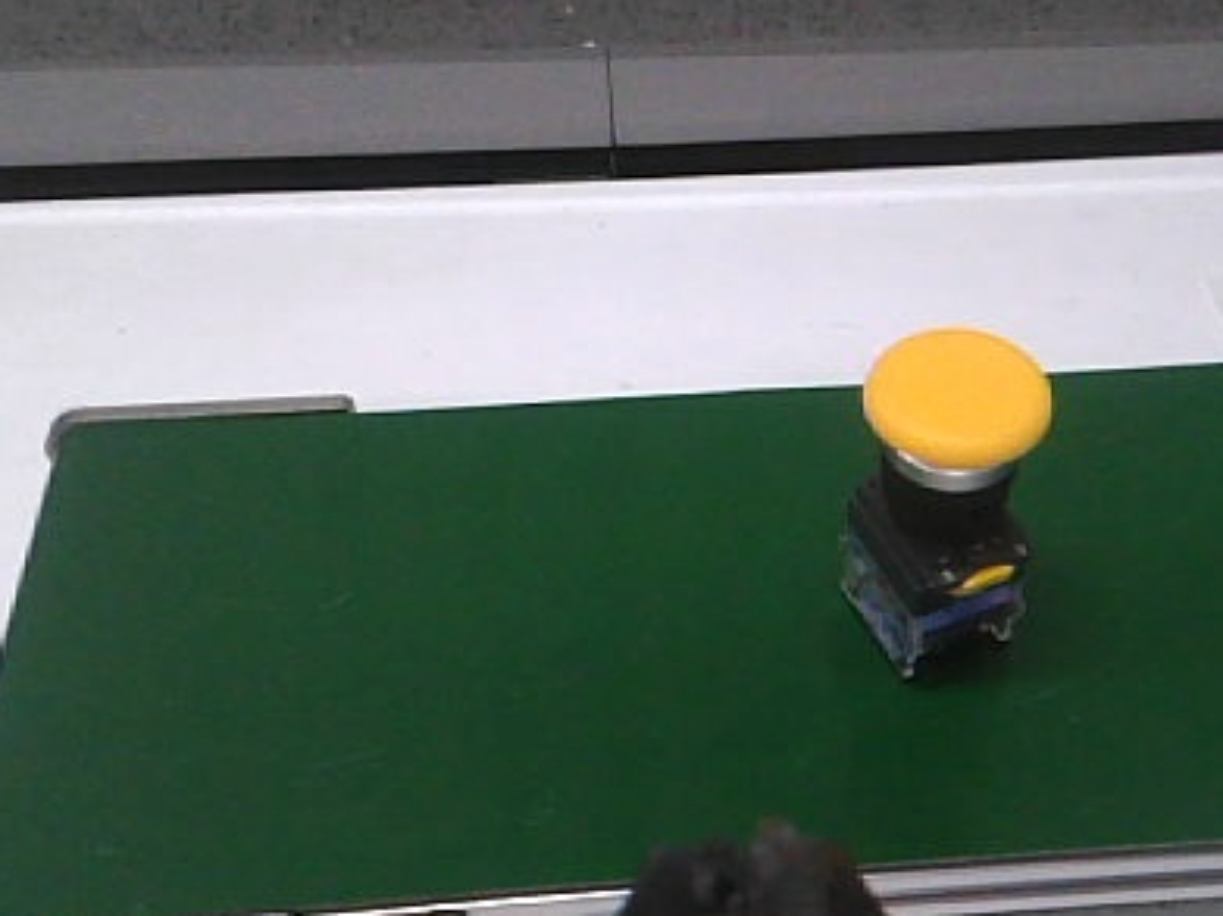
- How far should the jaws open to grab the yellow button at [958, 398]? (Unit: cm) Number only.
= 3.8
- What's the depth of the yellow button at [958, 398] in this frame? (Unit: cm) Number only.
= 31.5
